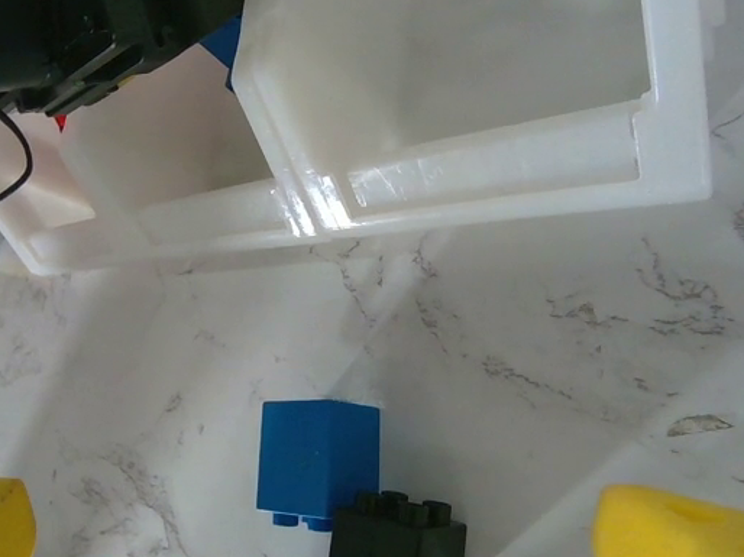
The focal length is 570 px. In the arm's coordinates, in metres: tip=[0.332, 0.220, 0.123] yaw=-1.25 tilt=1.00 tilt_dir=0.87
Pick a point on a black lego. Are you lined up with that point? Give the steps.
Black lego: pixel (397, 543)
Going straight down, the gripper lands at: (539, 513)
Gap right in the picture ≈ -0.031 m
Gap up in the picture ≈ -0.008 m
Picture right, in the arm's axes = (cos(yaw), sin(yaw)) = (cos(-1.25), sin(-1.25)) = (0.315, -0.949)
Picture up, in the arm's axes = (-sin(yaw), cos(yaw)) = (0.949, 0.315)
Move = gap right * picture right + gap up * picture up = -0.031 * (0.315, -0.949) + (-0.008) * (0.949, 0.315) = (-0.017, 0.027) m
Target = tip + move = (0.332, 0.220) + (-0.017, 0.027) = (0.315, 0.247) m
Distance to move = sqrt((-0.017)^2 + 0.027^2) = 0.032 m
Lined up (within 0.02 m)? 0.032 >= 0.02, so no
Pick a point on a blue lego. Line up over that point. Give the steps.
Blue lego: pixel (317, 459)
Going straight down, the gripper lands at: (539, 513)
Gap right in the picture ≈ -0.060 m
Gap up in the picture ≈ 0.017 m
Picture right, in the arm's axes = (cos(yaw), sin(yaw)) = (cos(-1.25), sin(-1.25)) = (0.315, -0.949)
Picture up, in the arm's axes = (-sin(yaw), cos(yaw)) = (0.949, 0.315)
Move = gap right * picture right + gap up * picture up = -0.060 * (0.315, -0.949) + 0.017 * (0.949, 0.315) = (-0.003, 0.062) m
Target = tip + move = (0.332, 0.220) + (-0.003, 0.062) = (0.329, 0.282) m
Distance to move = sqrt((-0.003)^2 + 0.062^2) = 0.062 m
Lined up already (within 0.02 m)? 0.062 >= 0.02, so no
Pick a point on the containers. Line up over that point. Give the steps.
Containers: pixel (498, 130)
Going straight down, the gripper lands at: (539, 513)
Gap right in the picture ≈ 0.019 m (measured in the arm's xy plane; from this camera angle, the point appears left of the landing spot)
Gap up in the picture ≈ 0.102 m
Picture right, in the arm's axes = (cos(yaw), sin(yaw)) = (cos(-1.25), sin(-1.25)) = (0.315, -0.949)
Picture up, in the arm's axes = (-sin(yaw), cos(yaw)) = (0.949, 0.315)
Move = gap right * picture right + gap up * picture up = 0.019 * (0.315, -0.949) + 0.102 * (0.949, 0.315) = (0.103, 0.014) m
Target = tip + move = (0.332, 0.220) + (0.103, 0.014) = (0.435, 0.234) m
Distance to move = sqrt(0.103^2 + 0.014^2) = 0.104 m
Lined up already (within 0.02 m)? 0.104 >= 0.02, so no
